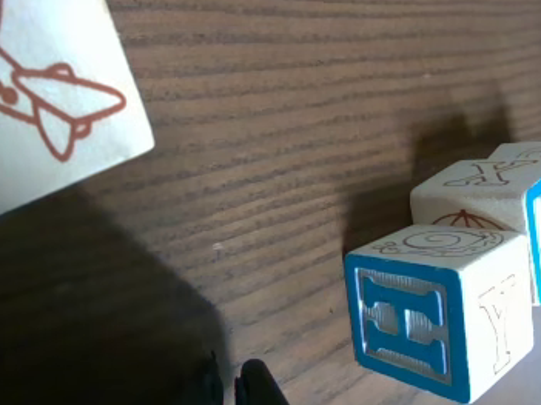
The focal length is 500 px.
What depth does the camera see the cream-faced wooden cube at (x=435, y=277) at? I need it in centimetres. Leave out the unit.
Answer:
10.2
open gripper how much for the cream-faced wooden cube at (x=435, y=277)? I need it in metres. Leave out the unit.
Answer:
0.041
